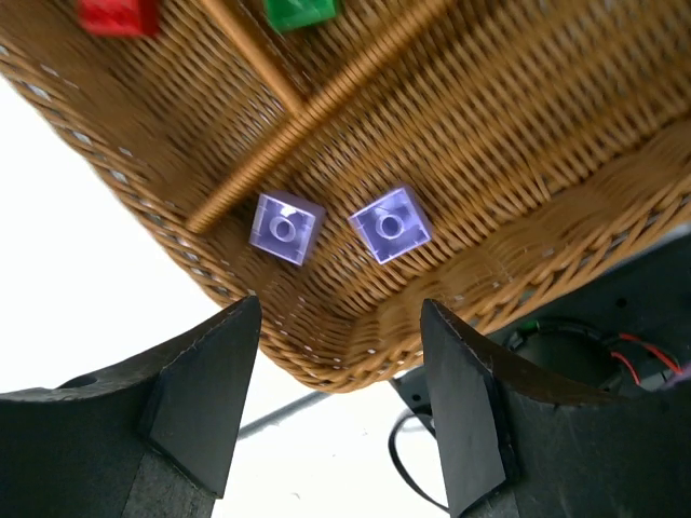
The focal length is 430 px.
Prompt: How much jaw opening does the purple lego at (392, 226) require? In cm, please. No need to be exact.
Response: about 3 cm

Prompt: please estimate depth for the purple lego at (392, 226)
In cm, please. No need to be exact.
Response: about 22 cm

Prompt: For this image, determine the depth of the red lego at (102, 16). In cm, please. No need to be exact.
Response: about 21 cm

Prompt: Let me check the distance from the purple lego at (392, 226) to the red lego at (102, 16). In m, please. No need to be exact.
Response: about 0.18 m

